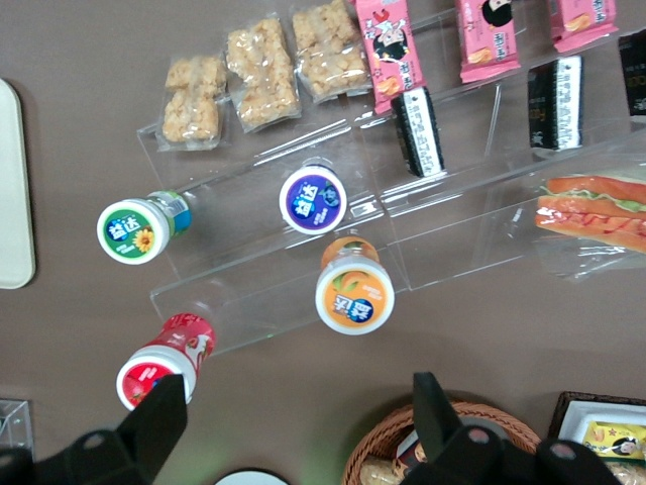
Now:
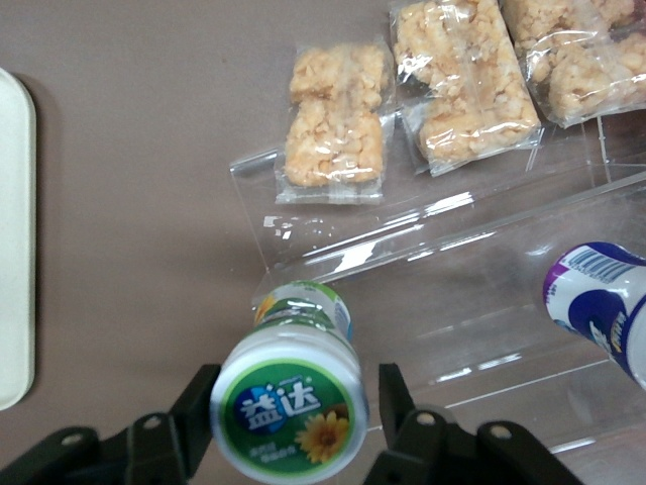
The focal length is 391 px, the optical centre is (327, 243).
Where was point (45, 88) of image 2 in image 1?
[25, 87]
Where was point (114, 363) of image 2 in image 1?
[83, 258]
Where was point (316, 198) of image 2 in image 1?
[180, 148]
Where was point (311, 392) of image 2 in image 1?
[135, 221]
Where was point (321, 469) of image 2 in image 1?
[146, 255]
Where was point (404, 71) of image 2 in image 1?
[231, 72]
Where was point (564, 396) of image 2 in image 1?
hidden
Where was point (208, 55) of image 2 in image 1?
[122, 64]
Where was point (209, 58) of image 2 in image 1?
[123, 66]
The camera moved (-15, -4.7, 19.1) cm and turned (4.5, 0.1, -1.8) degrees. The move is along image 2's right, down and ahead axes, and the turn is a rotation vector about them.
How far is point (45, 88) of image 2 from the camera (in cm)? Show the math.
Same point in image 1: (25, 87)
Lens distortion: small
With the camera's turn undone = (25, 87) rotated by (-4.5, -0.1, 1.8) degrees = (37, 112)
Shift in y = 112 - 88 = 24 px
Pixels from centre = 112 - 243 = -131 px
Depth = (focal length × move down - pixels from centre × move ahead) / shift = (391 × (-4.7) - (-131) × 19.1) / 24 = (-1837.7 - (-2502.1)) / 24 = 664.4 / 24 = 27.7 cm
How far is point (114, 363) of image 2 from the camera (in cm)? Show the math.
Same point in image 1: (83, 258)
Lens distortion: small
With the camera's turn undone = (83, 258) rotated by (-4.5, -0.1, 1.8) degrees = (80, 281)
Shift in y = 281 - 363 = -82 px
Pixels from centre = 281 - 243 = 38 px
Depth = (focal length × move down - pixels from centre × move ahead) / shift = (391 × (-4.7) - 38 × 19.1) / (-82) = (-1837.7 - 725.8) / (-82) = -2563.5 / (-82) = 31.3 cm
